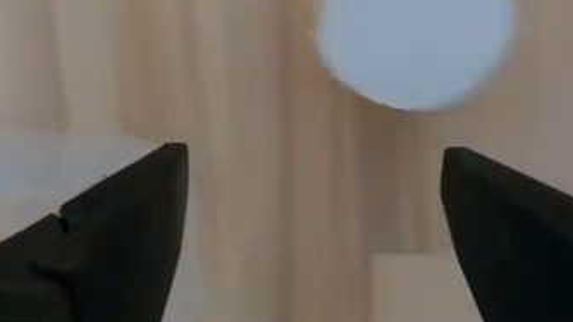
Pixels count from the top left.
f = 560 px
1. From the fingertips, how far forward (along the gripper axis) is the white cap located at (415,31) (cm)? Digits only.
2.5
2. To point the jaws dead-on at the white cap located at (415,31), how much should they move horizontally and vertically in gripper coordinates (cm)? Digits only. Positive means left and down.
[-2.1, -2.3]
